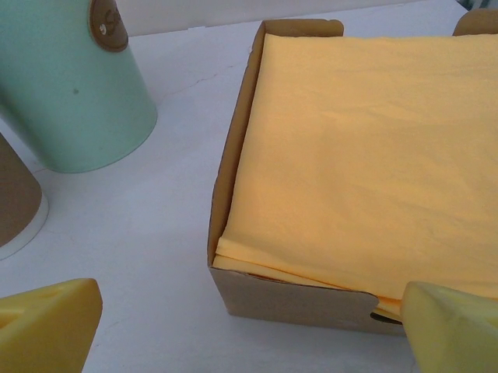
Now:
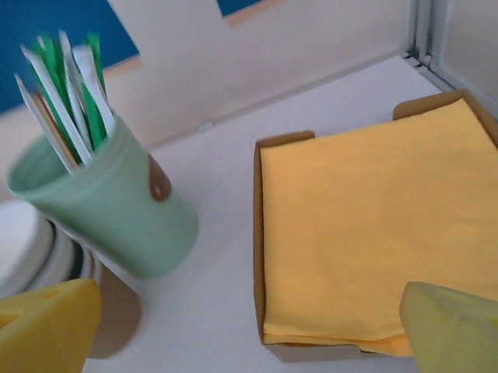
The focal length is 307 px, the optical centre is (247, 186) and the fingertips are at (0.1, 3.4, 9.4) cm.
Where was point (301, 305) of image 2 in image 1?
[284, 227]
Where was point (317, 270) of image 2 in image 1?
[317, 189]
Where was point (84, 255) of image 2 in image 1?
out of view
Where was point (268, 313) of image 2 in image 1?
[230, 228]
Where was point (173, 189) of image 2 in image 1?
[129, 47]
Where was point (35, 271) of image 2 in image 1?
out of view
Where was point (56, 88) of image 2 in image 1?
out of view
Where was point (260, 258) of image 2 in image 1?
[234, 157]
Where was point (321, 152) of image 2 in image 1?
[349, 54]
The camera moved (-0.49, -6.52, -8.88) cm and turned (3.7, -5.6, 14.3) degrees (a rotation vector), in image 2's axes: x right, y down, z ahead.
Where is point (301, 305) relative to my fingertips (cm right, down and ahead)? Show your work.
Match in image 1: (284, 227)
Lens distortion: small
With the camera's turn undone = (284, 227) rotated by (-3.7, 5.6, -14.3) degrees = (327, 234)
Parallax in y = 234 − 305 = -71 px
Pixels from centre = 234 − 186 = 48 px
Depth = (focal length × move down − pixels from centre × move ahead) ÷ parallax = (307 × (-6.52) − 48 × (-8.88)) ÷ (-71) = (-2001.64 − (-426.24)) ÷ (-71) = -1575.4 ÷ (-71) = 22.2 cm
Right of the camera = (x − centre x) × depth ÷ focal length = (301 − 247) × 22.2 ÷ 307 = 3.9 cm
Down from the camera = (y − centre y) × depth ÷ focal length = (305 − 186) × 22.2 ÷ 307 = 8.6 cm
Offset = (right, down, depth) − fingertips = (3.9, 8.6, 22.2) − (0.1, 3.4, 9.4) = (3.8, 5.2, 12.8) cm
Between the fingers? no
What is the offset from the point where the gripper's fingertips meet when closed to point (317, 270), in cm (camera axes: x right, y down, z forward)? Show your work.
Match in image 1: (317, 189)
Lens distortion: small
With the camera's turn undone = (317, 189) rotated by (-3.7, 5.6, -14.3) degrees = (350, 187)
Parallax in y = 187 − 270 = -83 px
Pixels from centre = 187 − 186 = 1 px
Depth = (focal length × move down − pixels from centre × move ahead) ÷ parallax = (307 × (-6.52) − 1 × (-8.88)) ÷ (-83) = (-2001.64 − (-8.88)) ÷ (-83) = -1992.76 ÷ (-83) = 24.0 cm
Right of the camera = (x − centre x) × depth ÷ focal length = (317 − 247) × 24.0 ÷ 307 = 5.5 cm
Down from the camera = (y − centre y) × depth ÷ focal length = (270 − 186) × 24.0 ÷ 307 = 6.6 cm
Offset = (right, down, depth) − fingertips = (5.5, 6.6, 24.0) − (0.1, 3.4, 9.4) = (5.4, 3.2, 14.6) cm
Between the fingers? no
